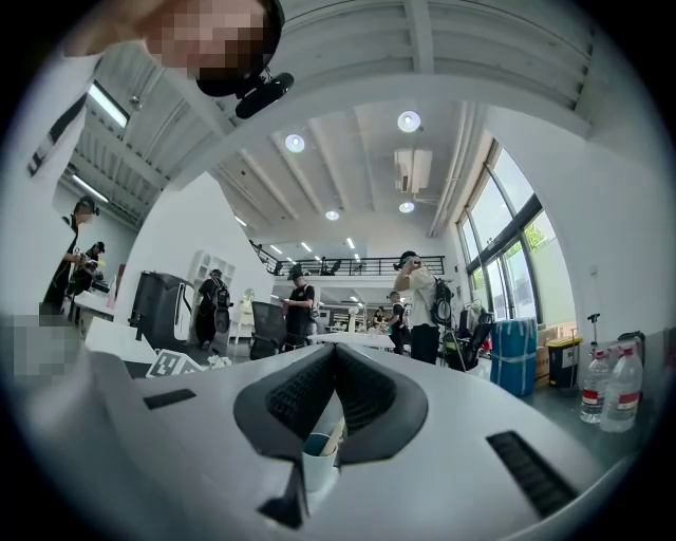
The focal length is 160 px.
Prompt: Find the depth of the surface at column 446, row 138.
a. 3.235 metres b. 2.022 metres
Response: a

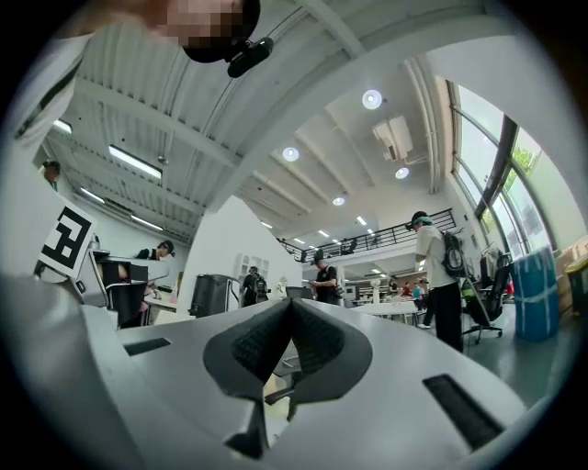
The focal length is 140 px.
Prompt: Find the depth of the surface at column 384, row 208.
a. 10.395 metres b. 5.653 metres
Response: b

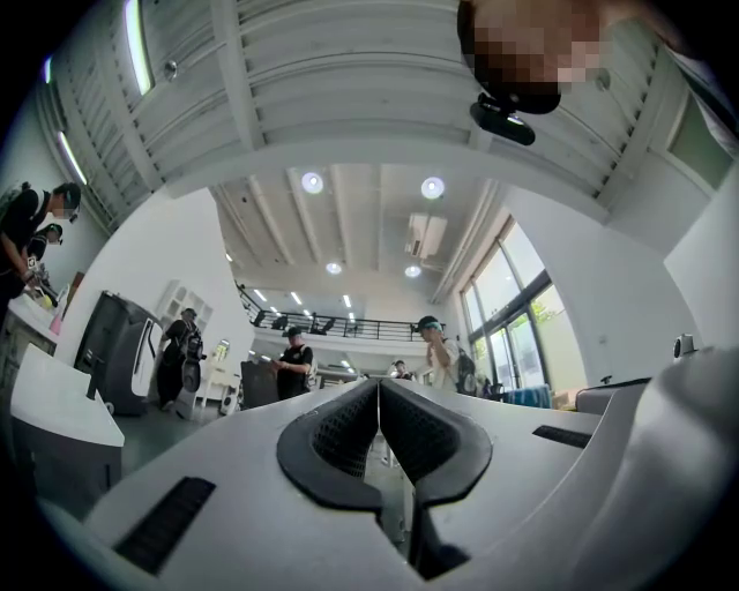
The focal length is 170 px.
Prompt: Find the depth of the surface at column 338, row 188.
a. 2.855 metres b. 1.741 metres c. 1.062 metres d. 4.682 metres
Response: d

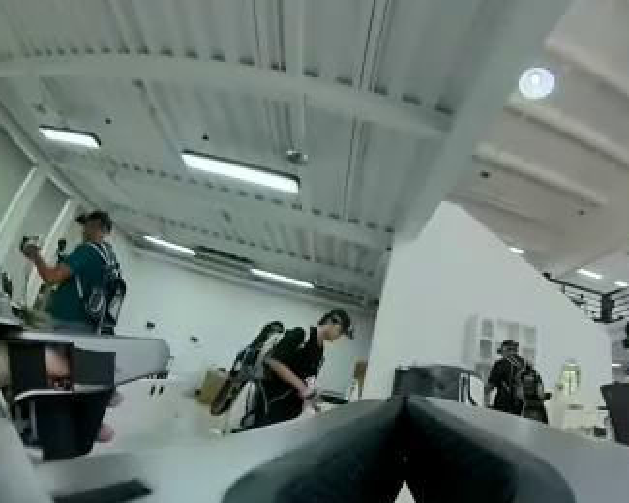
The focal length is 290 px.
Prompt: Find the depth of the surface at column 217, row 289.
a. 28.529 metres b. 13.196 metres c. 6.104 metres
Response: c

